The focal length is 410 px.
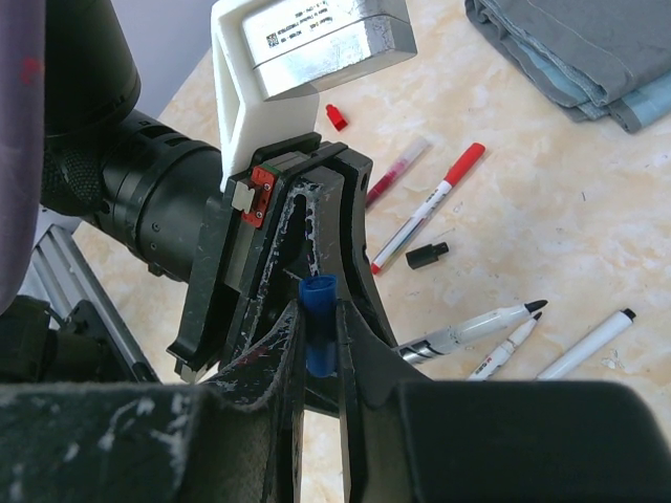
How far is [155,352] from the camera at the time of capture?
0.453 metres

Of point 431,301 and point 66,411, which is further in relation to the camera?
point 431,301

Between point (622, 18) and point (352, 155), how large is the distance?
0.273 meters

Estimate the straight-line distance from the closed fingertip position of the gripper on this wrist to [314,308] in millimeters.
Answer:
15

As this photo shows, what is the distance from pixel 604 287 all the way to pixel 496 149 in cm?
14.0

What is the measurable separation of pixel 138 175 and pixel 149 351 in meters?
0.354

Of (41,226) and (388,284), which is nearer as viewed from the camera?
(388,284)

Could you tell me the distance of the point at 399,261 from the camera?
35.0 cm

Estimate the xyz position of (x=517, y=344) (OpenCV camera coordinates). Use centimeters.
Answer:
(12.4, 6.1, 27.9)

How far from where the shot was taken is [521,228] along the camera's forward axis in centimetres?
31.2

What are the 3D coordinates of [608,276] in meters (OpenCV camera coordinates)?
(0.184, 0.014, 0.273)

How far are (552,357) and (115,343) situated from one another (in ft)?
1.511

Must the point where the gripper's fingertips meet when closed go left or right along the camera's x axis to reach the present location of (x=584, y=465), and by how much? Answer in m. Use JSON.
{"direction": "right", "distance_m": 0.022}

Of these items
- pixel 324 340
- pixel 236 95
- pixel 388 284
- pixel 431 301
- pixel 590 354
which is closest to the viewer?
pixel 236 95

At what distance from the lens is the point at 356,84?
453 mm

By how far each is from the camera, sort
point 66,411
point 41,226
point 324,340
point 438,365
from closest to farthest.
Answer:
point 66,411 → point 324,340 → point 438,365 → point 41,226

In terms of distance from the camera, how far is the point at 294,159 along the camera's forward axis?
140mm

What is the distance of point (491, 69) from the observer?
1.234ft

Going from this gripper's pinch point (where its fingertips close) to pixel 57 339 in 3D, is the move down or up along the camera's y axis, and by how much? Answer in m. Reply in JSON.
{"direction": "down", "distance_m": 0.070}

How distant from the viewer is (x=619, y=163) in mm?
295

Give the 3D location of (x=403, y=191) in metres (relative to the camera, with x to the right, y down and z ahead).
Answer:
(0.062, -0.058, 0.374)

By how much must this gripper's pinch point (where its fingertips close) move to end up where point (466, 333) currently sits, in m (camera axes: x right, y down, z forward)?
(0.052, 0.009, 0.003)

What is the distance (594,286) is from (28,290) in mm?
746

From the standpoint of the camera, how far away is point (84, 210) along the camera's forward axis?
17.0 centimetres

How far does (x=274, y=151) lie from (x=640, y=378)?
25.7 centimetres

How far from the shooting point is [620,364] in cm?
25.3

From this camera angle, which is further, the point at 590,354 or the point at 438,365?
the point at 438,365
